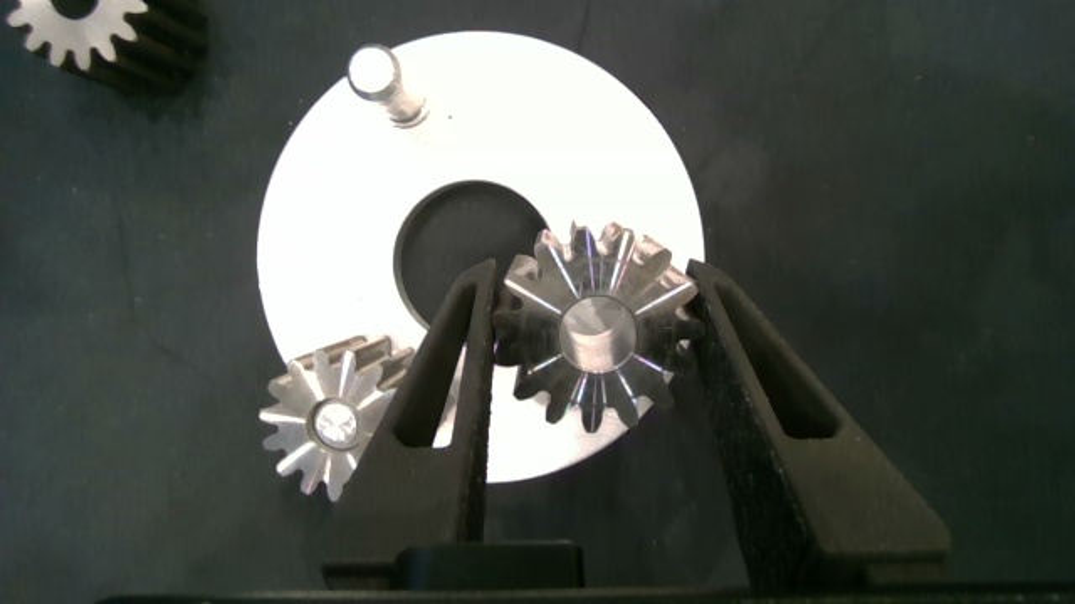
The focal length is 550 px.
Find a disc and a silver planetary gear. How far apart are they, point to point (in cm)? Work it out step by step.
Disc: pixel (534, 126), depth ≈ 15.9 cm
Silver planetary gear: pixel (592, 319), depth ≈ 10.5 cm
Difference across the image ≈ 5.6 cm
Depth difference = 15.9 - 10.5 = 5.4 cm
Straight-line distance = sqrt(difference across the image^2 + depth difference^2) = sqrt(5.6^2 + 5.4^2) = 7.8 cm
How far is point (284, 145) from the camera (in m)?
0.172
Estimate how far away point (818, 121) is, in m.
0.162
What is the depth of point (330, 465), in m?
0.145
